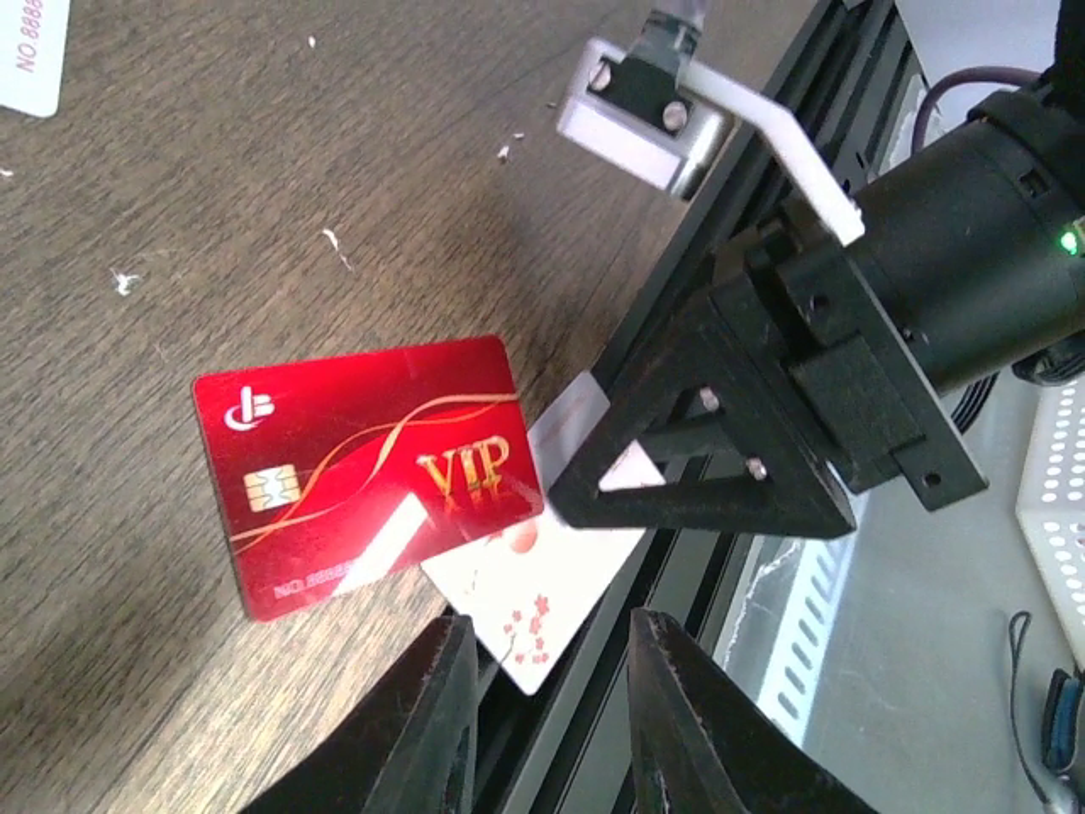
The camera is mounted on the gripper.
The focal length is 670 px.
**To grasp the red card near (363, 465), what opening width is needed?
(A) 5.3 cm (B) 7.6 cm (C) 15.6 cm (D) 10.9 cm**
(A)

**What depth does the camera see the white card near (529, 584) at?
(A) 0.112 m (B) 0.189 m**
(B)

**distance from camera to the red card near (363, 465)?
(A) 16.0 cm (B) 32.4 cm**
(A)

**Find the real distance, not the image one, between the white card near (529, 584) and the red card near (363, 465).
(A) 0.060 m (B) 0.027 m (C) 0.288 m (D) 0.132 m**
(A)

